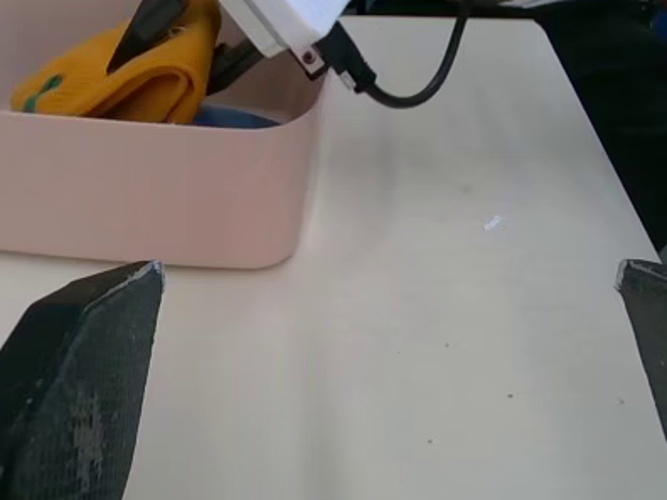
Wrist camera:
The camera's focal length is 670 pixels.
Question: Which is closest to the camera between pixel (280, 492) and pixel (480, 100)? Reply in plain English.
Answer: The nearer to the camera, of pixel (280, 492) and pixel (480, 100), is pixel (280, 492).

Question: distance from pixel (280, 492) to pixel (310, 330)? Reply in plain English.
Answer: The 3D distance between pixel (280, 492) and pixel (310, 330) comes to 8.2 centimeters.

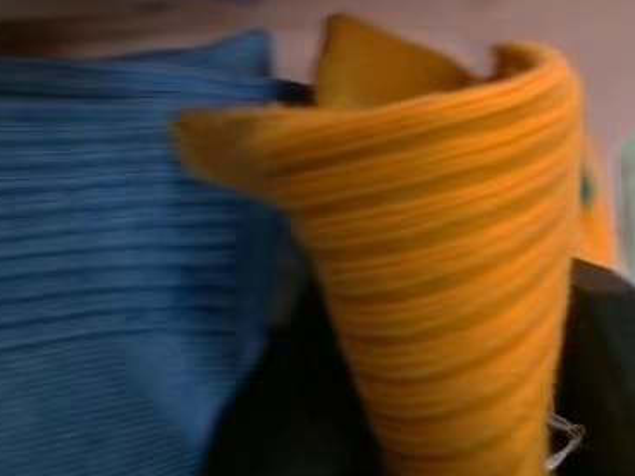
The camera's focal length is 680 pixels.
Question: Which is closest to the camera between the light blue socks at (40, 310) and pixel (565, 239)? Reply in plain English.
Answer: The nearer to the camera, of the light blue socks at (40, 310) and pixel (565, 239), is pixel (565, 239).

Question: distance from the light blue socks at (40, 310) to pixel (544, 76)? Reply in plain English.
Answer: The 3D distance between the light blue socks at (40, 310) and pixel (544, 76) comes to 8.9 centimeters.

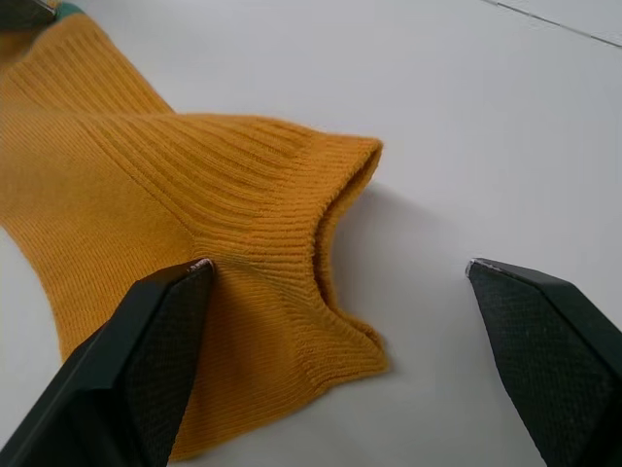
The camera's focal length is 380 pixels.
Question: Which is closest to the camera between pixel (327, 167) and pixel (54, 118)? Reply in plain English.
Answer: The nearer to the camera, of pixel (327, 167) and pixel (54, 118), is pixel (327, 167).

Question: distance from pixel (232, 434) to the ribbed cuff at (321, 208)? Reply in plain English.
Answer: The 3D distance between pixel (232, 434) and the ribbed cuff at (321, 208) comes to 5.6 centimeters.

